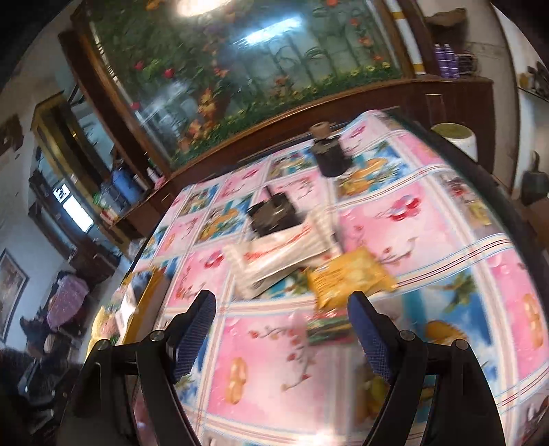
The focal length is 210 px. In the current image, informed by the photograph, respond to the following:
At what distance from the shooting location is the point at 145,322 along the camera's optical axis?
0.943 ft

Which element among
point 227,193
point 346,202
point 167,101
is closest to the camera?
point 346,202

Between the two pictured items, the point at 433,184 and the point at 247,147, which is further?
the point at 247,147

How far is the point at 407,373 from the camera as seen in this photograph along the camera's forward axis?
0.161 feet

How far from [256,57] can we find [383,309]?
137.3cm

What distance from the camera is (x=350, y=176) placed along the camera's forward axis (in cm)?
34.4

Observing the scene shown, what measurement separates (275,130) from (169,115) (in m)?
0.782

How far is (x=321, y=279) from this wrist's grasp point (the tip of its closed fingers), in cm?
7.9

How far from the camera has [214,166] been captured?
4.471 ft

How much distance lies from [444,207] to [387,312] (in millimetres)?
142

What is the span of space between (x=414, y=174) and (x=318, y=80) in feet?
3.674

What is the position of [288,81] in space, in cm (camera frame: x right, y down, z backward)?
(5.0, -92.7, -102.2)

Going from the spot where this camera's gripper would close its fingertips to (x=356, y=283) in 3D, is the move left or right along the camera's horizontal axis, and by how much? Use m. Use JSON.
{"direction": "right", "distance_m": 0.067}

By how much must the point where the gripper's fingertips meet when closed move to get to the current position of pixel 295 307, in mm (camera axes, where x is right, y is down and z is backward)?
(16, 42, -92)

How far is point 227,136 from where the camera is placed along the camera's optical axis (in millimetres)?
1253

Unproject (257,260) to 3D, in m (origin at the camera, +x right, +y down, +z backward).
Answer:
(-0.024, 0.027, -0.231)

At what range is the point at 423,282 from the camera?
6.58 inches

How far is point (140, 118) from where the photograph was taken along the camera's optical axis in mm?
1154

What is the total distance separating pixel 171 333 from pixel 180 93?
151.7cm

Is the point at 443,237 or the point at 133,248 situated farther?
the point at 133,248

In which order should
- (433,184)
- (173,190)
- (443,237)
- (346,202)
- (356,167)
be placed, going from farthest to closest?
(173,190) > (356,167) > (346,202) > (433,184) > (443,237)

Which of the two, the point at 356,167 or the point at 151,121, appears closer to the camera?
the point at 356,167

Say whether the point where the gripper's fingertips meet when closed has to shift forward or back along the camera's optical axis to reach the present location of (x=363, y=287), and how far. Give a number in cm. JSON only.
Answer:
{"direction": "forward", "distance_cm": 4.6}

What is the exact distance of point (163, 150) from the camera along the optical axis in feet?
4.449

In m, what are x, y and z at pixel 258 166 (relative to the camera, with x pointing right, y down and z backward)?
(-0.062, -0.196, -0.573)

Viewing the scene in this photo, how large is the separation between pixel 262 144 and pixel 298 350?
1262 mm

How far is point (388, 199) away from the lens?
0.861 feet
